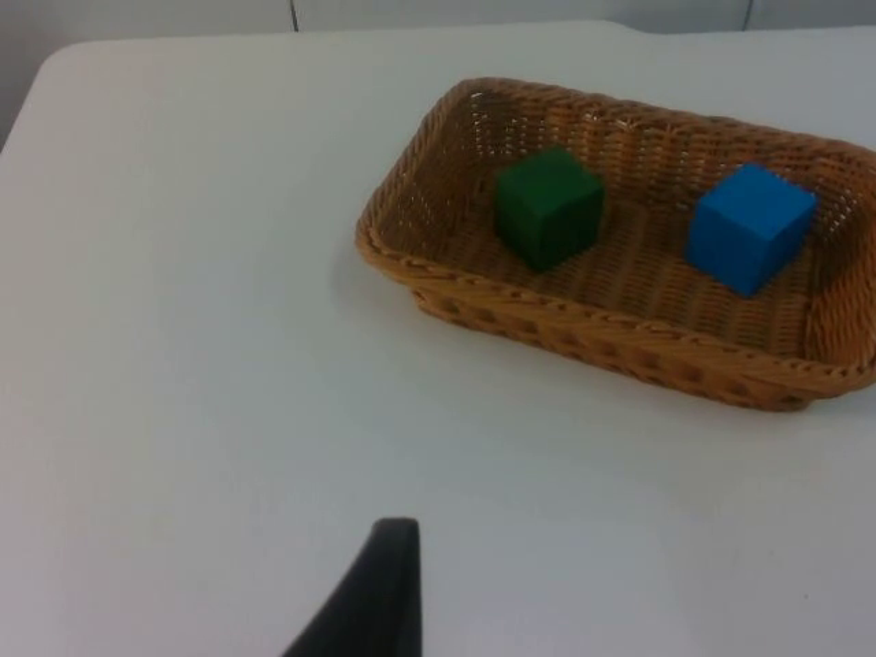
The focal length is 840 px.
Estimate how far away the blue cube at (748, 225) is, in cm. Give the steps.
True size: about 6.9 cm
Endpoints: (720, 280), (776, 175)
Apparent size = sqrt((776 - 720)^2 + (280 - 175)^2) = 119 px
Distance from the camera = focal length * true size / apparent size = 840 * 6.9 / 119 = 48.7 cm
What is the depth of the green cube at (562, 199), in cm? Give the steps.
True size: about 7.2 cm
Endpoints: (498, 234), (598, 180)
Apparent size = sqrt((598 - 498)^2 + (234 - 180)^2) = 114 px
Distance from the camera = focal length * true size / apparent size = 840 * 7.2 / 114 = 53.1 cm
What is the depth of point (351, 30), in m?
0.74
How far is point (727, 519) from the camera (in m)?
0.43
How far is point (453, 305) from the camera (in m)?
0.49
